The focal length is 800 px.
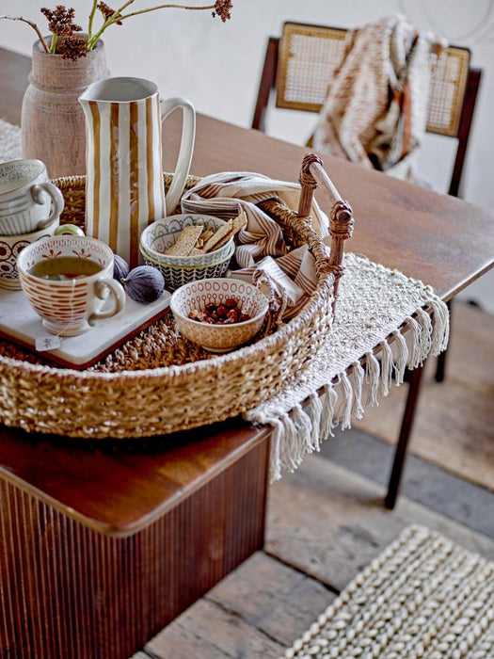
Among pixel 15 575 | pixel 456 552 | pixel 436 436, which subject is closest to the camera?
pixel 15 575

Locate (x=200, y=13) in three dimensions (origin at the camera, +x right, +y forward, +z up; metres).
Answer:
(-0.13, 2.35, 0.92)

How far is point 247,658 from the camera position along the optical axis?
1.34m

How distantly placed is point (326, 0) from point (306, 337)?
183 centimetres

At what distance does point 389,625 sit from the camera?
4.45 ft

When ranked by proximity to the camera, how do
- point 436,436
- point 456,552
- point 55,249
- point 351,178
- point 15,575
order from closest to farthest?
1. point 55,249
2. point 15,575
3. point 351,178
4. point 456,552
5. point 436,436

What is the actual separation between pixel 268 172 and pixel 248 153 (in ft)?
0.29

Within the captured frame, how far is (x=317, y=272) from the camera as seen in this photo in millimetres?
815

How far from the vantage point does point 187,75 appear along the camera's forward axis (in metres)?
2.45

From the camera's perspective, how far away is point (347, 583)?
149 cm

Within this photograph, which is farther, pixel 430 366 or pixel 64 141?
pixel 430 366

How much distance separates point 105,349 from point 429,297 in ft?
1.25

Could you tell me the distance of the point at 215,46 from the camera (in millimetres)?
2434

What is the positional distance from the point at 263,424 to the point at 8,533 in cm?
42

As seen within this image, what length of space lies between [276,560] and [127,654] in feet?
1.23

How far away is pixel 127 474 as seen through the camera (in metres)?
0.65

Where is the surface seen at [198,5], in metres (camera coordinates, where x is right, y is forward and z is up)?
(-0.14, 2.28, 0.92)

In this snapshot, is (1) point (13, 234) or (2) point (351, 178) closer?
(1) point (13, 234)

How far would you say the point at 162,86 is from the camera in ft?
8.07

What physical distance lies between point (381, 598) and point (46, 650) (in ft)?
1.97

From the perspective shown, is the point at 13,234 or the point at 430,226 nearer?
the point at 13,234

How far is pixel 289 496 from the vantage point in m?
1.71

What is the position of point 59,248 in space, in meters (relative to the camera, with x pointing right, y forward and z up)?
(-0.18, 0.78, 0.08)
